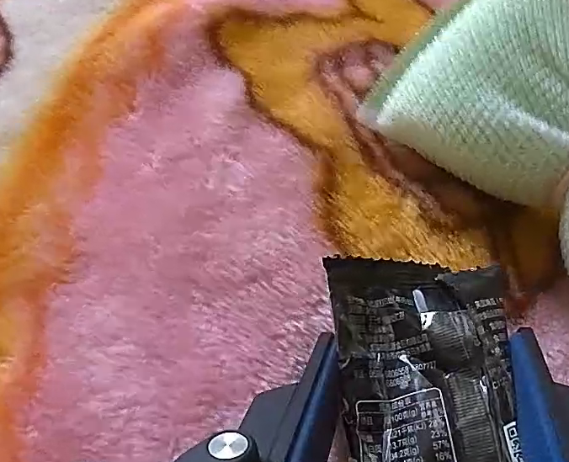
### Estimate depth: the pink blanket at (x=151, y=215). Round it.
0.15 m

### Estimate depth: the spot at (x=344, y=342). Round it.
0.11 m

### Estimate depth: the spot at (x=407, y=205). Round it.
0.16 m

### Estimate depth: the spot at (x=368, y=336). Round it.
0.11 m

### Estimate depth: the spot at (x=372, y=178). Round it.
0.16 m

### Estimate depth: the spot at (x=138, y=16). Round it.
0.20 m

